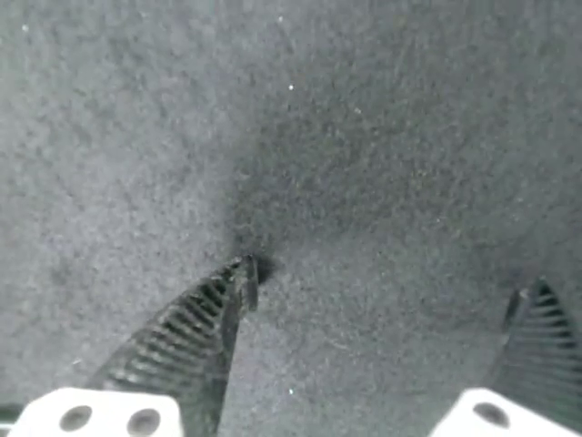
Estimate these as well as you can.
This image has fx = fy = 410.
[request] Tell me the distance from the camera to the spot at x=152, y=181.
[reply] 11.1cm
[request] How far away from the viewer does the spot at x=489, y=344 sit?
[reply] 12.3cm
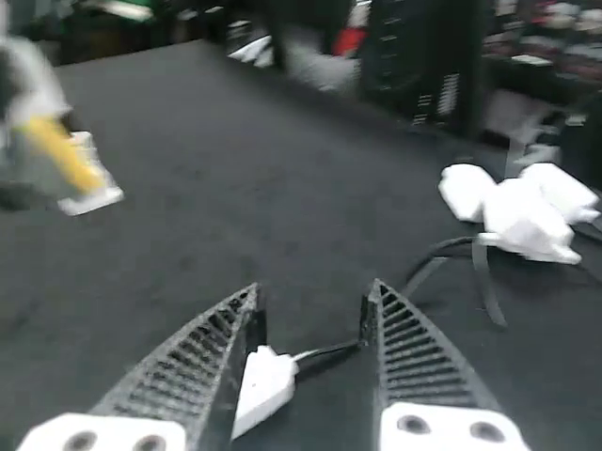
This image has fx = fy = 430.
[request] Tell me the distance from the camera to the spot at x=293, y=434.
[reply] 20.5cm
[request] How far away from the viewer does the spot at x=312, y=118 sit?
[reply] 46.8cm
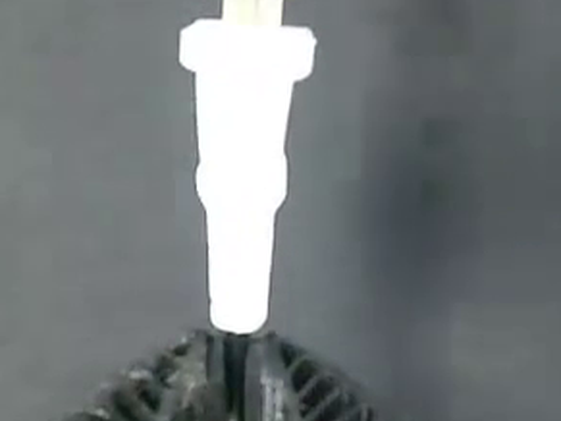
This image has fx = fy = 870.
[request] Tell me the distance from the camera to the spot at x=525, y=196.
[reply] 16.9cm
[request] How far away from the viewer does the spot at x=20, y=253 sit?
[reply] 17.2cm
